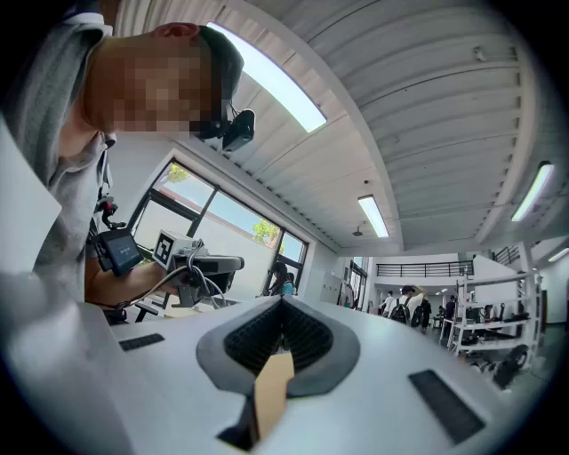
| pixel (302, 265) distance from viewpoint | 3.29 m |
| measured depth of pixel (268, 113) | 1.17 m |
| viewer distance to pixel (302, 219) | 2.90 m |
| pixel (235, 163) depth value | 2.01 m |
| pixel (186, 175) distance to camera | 1.86 m |
